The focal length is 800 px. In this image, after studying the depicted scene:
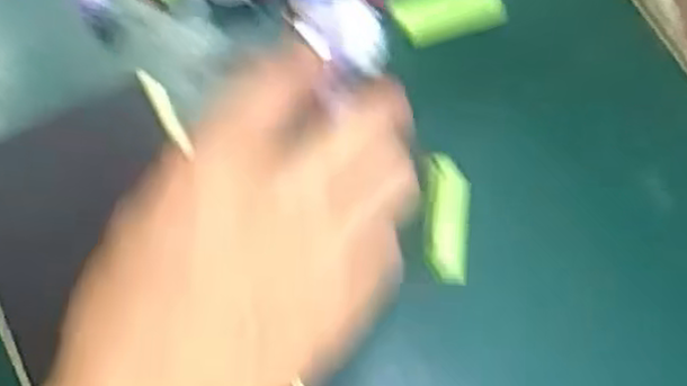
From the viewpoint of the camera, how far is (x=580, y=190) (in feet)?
1.30

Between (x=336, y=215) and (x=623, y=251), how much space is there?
18.6cm

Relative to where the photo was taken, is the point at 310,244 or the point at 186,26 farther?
the point at 186,26

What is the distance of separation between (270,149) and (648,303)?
8.56 inches

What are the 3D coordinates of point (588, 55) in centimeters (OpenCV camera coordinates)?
(12.4, -6.9, 40.2)

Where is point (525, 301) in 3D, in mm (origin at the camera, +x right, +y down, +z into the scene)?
(92, 55, 398)

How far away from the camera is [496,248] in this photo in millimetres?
402

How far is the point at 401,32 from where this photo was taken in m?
0.40

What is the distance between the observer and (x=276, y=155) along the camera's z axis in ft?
0.88

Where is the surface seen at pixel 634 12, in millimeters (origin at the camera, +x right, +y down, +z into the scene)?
(149, -92, 406)

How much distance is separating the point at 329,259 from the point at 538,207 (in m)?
0.17

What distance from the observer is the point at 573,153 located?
0.40 meters

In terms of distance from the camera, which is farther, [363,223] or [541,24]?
[541,24]

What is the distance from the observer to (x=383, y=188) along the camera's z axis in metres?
0.28

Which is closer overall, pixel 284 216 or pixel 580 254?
pixel 284 216

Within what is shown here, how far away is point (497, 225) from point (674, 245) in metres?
0.09

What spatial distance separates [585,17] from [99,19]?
243mm

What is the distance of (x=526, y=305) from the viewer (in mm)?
397

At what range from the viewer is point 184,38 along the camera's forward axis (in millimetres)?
419

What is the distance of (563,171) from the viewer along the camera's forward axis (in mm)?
397
